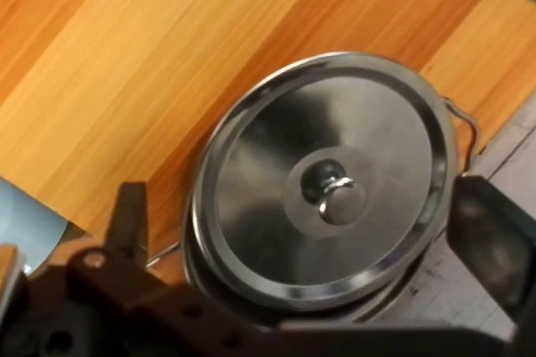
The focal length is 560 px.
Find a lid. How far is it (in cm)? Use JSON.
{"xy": [268, 245], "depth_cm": 20.4}
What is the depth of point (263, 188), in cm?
20.0
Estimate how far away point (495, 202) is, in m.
0.140
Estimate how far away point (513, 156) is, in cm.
22.7
